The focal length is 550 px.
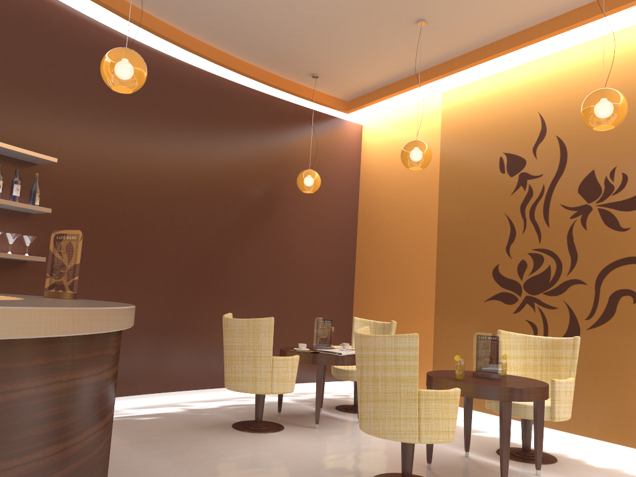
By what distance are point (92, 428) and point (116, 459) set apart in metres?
1.82

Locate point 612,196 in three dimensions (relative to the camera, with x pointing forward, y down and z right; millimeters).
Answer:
(5055, -385, 2705)

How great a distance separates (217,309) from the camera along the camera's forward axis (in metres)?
6.48

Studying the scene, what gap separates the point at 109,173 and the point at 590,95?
14.3ft

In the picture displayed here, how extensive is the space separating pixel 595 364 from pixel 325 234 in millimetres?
3753

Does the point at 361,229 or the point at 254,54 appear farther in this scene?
the point at 361,229

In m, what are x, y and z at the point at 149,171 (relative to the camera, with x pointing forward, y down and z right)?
(5.90, -0.72, -1.81)

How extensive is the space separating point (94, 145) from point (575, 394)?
516 centimetres

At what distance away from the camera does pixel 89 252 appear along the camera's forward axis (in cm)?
533

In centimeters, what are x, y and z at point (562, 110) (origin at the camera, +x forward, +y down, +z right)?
(556, -129, 247)

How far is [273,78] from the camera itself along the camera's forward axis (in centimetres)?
696

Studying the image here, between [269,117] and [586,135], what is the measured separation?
3.73m

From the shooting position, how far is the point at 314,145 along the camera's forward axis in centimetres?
758

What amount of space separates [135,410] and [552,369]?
3.96 metres

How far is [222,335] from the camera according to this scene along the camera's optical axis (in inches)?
256

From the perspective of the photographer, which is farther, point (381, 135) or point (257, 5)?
point (381, 135)

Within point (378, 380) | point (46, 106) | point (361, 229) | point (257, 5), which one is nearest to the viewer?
point (378, 380)

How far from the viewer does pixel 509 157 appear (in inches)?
236

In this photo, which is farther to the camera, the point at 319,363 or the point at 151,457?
the point at 319,363

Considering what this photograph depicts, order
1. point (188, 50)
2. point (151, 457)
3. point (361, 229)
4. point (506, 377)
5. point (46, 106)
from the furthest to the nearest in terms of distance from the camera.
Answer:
point (361, 229)
point (188, 50)
point (46, 106)
point (506, 377)
point (151, 457)

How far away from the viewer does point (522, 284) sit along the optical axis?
225 inches

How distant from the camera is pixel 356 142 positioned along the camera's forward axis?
317 inches

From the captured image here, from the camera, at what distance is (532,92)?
231 inches
